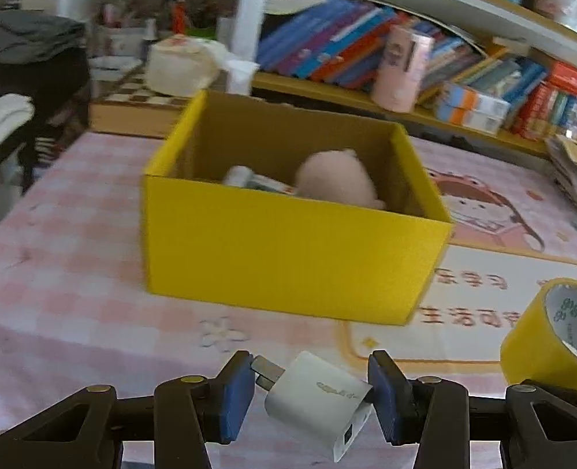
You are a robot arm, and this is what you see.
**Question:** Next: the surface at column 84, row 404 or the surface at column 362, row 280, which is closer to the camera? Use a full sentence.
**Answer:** Looking at the surface at column 84, row 404 and the surface at column 362, row 280, the camera sits closer to the surface at column 84, row 404.

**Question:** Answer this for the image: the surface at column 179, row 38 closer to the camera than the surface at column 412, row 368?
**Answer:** no

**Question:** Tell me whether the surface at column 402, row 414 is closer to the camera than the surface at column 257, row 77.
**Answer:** yes

